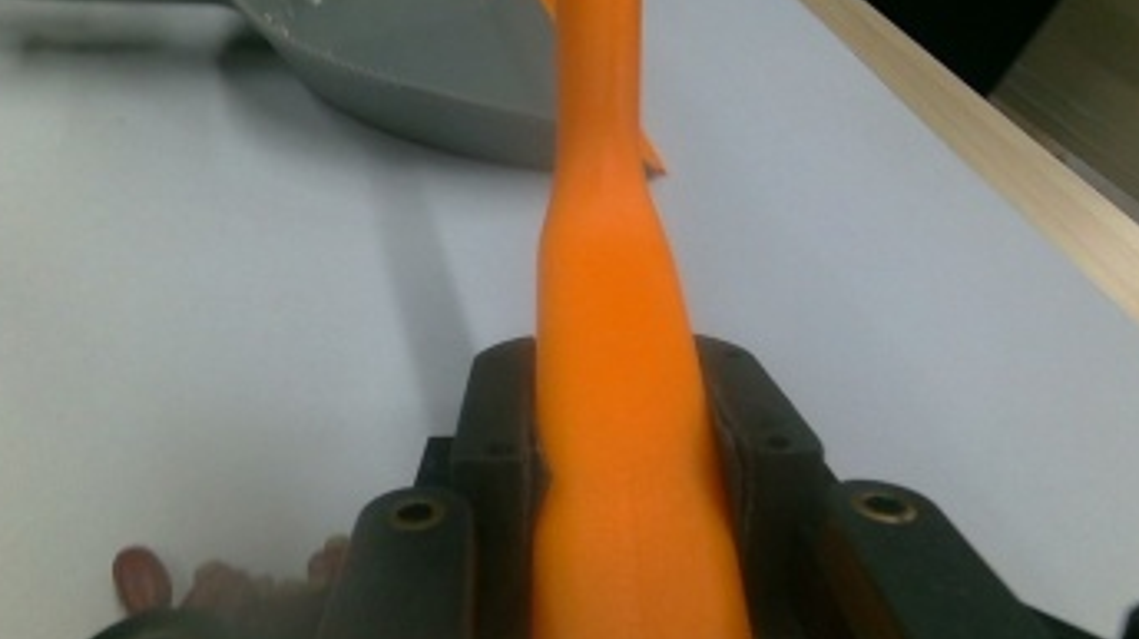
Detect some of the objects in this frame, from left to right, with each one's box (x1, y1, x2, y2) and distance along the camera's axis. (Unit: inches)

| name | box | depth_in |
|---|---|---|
| brown nut | [113, 546, 172, 616] | 5.4 |
| brown nut | [182, 560, 262, 622] | 5.5 |

